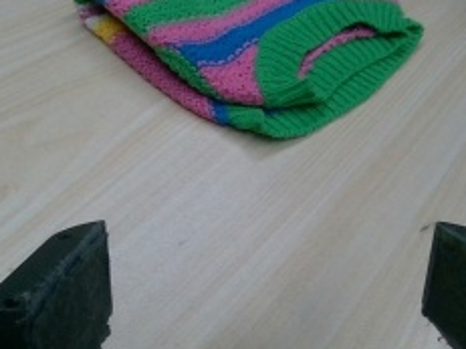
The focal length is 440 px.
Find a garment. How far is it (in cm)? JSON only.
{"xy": [269, 53], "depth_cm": 21.1}
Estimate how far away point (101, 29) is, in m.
0.219
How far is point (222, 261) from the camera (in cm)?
16.4
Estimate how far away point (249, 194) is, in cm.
18.3
